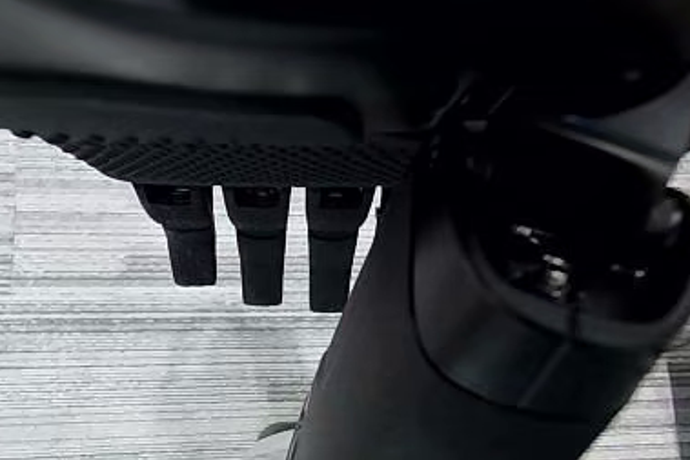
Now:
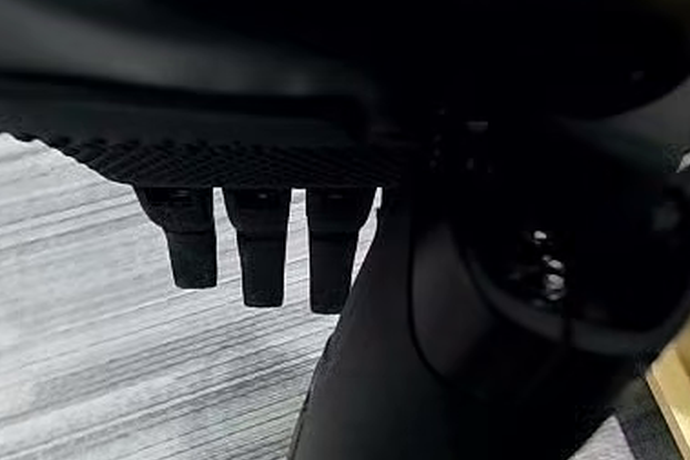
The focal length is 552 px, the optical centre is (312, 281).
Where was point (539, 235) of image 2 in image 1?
on the gripper
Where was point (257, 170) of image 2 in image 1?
on the gripper
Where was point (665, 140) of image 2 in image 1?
on the gripper
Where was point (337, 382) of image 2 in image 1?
on the gripper
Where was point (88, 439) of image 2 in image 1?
[165, 322]
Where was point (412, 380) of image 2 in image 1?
on the gripper
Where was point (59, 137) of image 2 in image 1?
on the gripper
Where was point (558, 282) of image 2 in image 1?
on the gripper
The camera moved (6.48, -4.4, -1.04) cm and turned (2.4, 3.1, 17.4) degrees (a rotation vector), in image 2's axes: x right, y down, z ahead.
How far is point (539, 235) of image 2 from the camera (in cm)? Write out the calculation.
Match in image 1: it moves with the camera, so can't triangulate
Depth ≈ 5.2 cm
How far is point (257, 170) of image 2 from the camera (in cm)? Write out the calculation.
Match in image 1: it moves with the camera, so can't triangulate
Depth ≈ 7.3 cm
